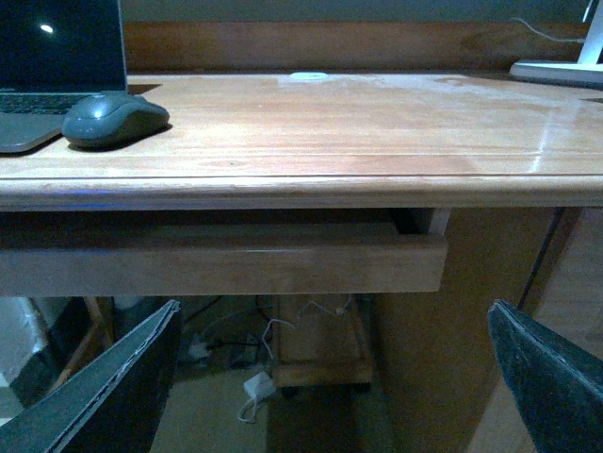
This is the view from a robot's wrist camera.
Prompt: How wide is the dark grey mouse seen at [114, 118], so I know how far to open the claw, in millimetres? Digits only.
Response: 47

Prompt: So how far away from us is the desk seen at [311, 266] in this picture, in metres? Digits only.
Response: 0.309

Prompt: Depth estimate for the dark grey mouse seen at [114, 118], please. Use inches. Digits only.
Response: 12.3

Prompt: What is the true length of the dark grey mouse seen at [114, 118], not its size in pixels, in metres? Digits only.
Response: 0.092

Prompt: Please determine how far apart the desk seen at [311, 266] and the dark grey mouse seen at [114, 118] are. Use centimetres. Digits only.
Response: 20.6

